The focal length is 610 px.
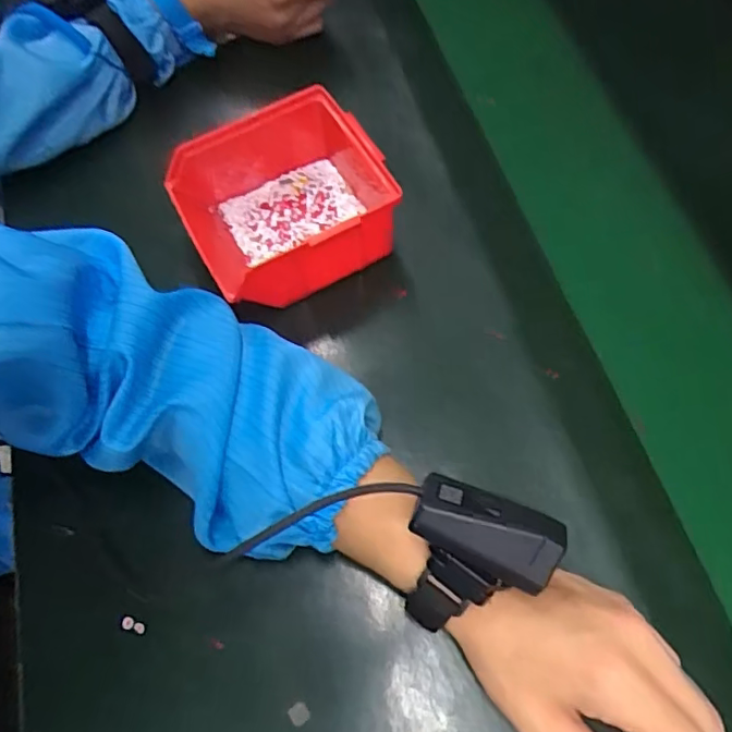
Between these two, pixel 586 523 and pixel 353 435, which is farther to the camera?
pixel 586 523

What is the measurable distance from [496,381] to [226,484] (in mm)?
191

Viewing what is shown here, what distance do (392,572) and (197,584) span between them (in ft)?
0.40

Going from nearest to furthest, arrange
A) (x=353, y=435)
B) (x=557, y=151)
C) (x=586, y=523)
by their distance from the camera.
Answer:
(x=353, y=435) < (x=586, y=523) < (x=557, y=151)

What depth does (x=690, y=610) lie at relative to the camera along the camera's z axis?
1.131ft

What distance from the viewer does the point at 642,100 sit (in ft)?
2.90

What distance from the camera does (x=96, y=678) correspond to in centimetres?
34.7

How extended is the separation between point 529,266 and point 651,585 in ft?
0.72

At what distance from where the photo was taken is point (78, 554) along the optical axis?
37.1 centimetres

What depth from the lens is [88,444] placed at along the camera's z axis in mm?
337

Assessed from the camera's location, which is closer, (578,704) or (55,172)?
(578,704)

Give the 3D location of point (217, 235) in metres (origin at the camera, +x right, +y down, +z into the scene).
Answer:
(-0.111, -0.097, 0.452)

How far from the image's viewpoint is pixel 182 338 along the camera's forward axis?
33.4 centimetres

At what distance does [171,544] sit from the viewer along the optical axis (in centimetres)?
36.8

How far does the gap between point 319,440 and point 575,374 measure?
18.2 centimetres

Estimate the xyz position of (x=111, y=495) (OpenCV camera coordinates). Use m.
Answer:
(-0.160, 0.081, 0.382)

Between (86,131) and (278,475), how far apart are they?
1.188ft

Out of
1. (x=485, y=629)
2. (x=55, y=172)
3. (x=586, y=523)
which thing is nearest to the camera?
(x=485, y=629)

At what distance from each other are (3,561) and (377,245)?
0.36 m

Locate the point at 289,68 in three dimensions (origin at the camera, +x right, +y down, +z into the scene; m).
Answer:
(-0.072, -0.277, 0.566)

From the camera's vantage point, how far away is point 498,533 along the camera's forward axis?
28.1 centimetres

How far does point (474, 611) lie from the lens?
0.30m

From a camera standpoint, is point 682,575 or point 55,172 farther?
point 55,172
